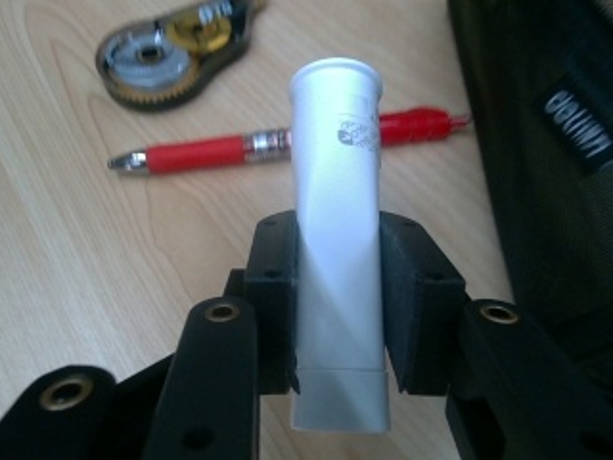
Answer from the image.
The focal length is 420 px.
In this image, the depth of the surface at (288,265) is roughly 8 centimeters.
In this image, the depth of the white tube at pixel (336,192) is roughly 10 centimeters.
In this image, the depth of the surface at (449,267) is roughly 8 centimeters.
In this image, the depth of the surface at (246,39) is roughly 20 centimeters.
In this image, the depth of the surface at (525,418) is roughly 5 centimeters.
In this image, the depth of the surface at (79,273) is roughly 15 centimeters.
